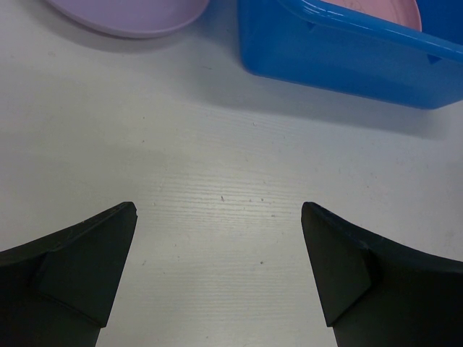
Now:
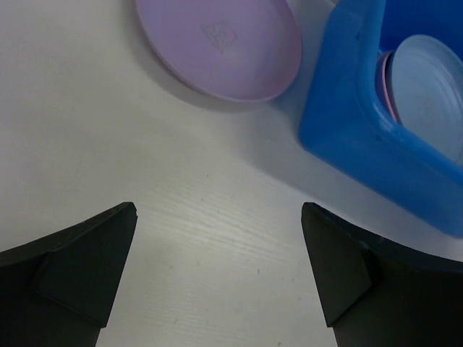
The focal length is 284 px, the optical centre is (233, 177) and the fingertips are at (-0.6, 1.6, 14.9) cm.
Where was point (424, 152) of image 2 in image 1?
[359, 23]
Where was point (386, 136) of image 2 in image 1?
[315, 19]
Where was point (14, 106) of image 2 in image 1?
out of view
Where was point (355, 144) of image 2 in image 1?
[293, 42]
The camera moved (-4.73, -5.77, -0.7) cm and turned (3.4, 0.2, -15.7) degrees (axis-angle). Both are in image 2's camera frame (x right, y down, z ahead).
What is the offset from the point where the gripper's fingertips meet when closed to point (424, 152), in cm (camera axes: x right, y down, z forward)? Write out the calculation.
Same point in image 1: (359, 23)
Lens distortion: small
Without the rotation = (359, 23) rotated by (-3.4, -0.2, 15.7) degrees = (388, 82)
Shift in y = 82 − 152 = -70 px
Pixels from centre = 82 − 177 = -95 px
Depth = (focal length × move down − pixels from centre × move ahead) ÷ shift = (284 × (-5.77) − (-95) × (-0.7)) ÷ (-70) = (-1638.68 − 66.5) ÷ (-70) = -1705.18 ÷ (-70) = 24.4 cm
Right of the camera ≈ 16.6 cm
Down from the camera ≈ -2.2 cm
Offset = (right, down, depth) − fingertips = (16.6, -2.2, 24.4) − (-0.6, 1.6, 14.9) = (17.2, -3.8, 9.5) cm
Would closing now pinch that exact spot? no
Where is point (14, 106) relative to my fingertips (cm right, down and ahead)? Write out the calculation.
Same point in image 1: out of view, so can't triangulate
Estimated depth ≈ 22.5 cm
Right of the camera ≈ -17.6 cm
Down from the camera ≈ -5.7 cm
Offset = (right, down, depth) − fingertips = (-17.6, -5.7, 22.5) − (-0.6, 1.6, 14.9) = (-17.0, -7.3, 7.6) cm
Would closing now pinch that exact spot? no
